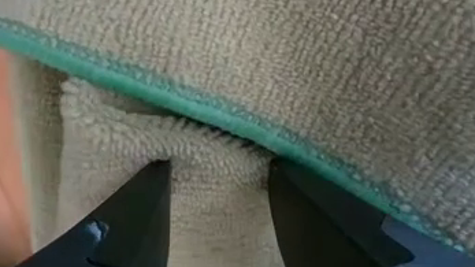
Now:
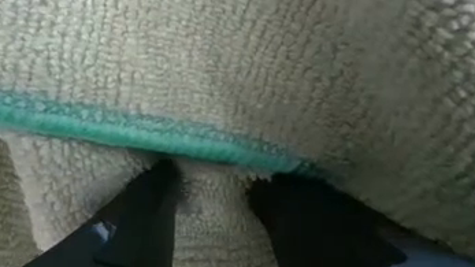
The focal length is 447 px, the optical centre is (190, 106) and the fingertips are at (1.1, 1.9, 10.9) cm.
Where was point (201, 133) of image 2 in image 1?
[233, 111]
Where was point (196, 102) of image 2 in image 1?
[234, 84]
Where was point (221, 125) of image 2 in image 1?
[251, 107]
